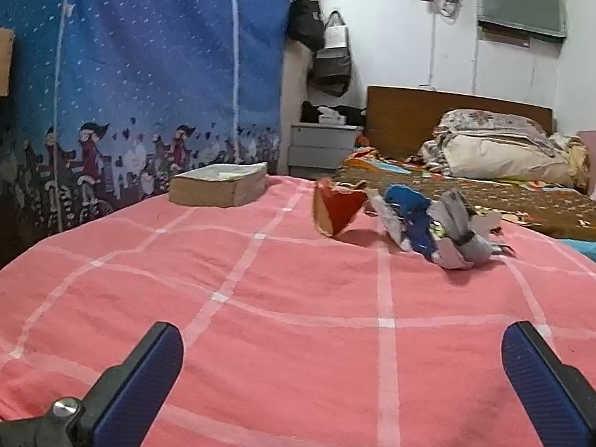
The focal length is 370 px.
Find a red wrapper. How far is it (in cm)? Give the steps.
Position in the image: (336, 211)
Edges: (312, 202), (355, 217)
Size in the image = √((355 − 312)² + (217 − 202)²) = 46 px
True size ≈ 4.2 cm
Distance = focal length × true size / size in the image = 370 × 4.2 / 46 = 33.8 cm
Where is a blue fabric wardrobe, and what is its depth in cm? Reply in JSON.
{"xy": [132, 35], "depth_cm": 72.7}
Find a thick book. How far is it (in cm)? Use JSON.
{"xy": [220, 184], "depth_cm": 41.6}
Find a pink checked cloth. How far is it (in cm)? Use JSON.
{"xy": [284, 321], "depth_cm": 21.5}
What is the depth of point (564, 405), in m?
0.067
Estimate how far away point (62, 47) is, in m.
0.551
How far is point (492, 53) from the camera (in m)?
2.449
